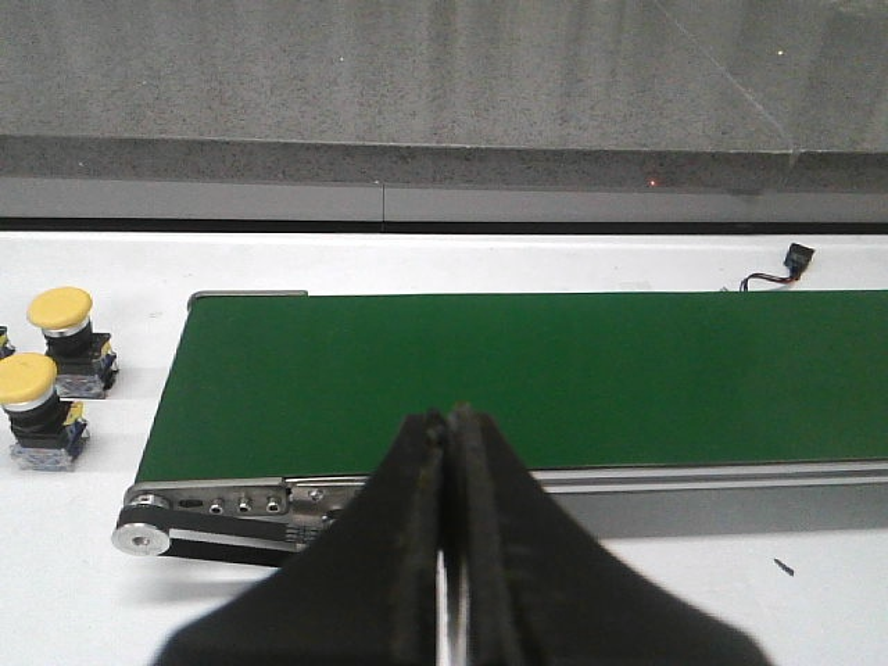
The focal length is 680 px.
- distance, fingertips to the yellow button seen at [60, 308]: 40.6 cm
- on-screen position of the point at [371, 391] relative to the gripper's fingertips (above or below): above
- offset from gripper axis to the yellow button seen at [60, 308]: 24.0 cm to the left, 8.4 cm down
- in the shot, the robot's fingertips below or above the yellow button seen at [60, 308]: below
